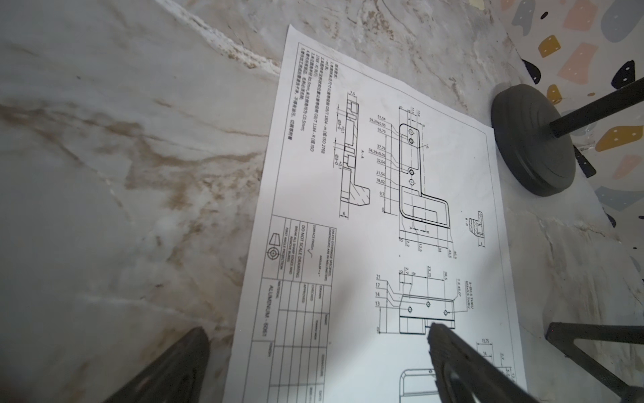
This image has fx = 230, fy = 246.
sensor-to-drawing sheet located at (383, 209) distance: 15.0cm
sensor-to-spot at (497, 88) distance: 25.0cm
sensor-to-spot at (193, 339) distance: 8.5cm
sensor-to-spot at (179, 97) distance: 11.5cm
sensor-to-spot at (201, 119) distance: 11.7cm
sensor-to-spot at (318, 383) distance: 11.1cm
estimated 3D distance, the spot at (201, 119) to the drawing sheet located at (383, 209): 11.8cm
